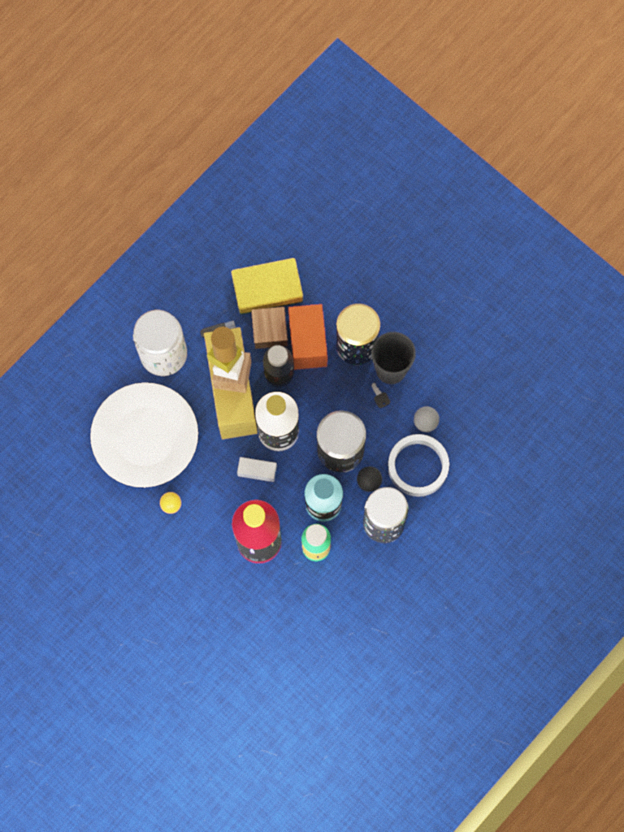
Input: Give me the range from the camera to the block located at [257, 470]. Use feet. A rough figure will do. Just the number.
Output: 9
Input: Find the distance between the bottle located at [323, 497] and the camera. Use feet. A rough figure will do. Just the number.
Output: 8
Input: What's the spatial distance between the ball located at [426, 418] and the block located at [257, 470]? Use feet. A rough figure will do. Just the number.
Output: 1
